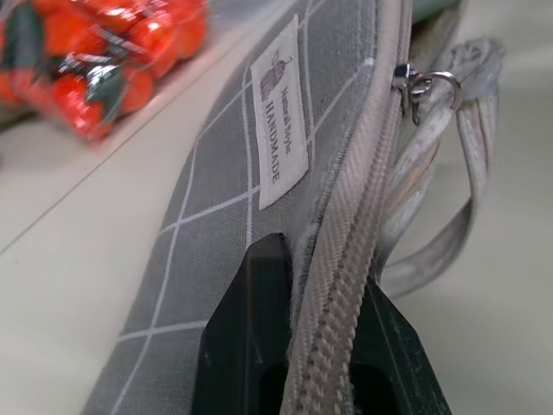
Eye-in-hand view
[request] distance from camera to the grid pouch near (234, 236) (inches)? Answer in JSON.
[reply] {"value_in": 4.6}
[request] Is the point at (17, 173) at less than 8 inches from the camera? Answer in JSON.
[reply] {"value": false}
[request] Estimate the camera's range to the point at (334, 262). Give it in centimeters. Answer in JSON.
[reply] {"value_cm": 6.4}
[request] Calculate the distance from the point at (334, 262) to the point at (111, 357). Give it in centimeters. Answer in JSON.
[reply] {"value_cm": 9.7}
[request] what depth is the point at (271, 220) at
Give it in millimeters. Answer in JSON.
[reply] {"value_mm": 107}
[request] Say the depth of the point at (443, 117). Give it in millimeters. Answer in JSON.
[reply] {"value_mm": 86}
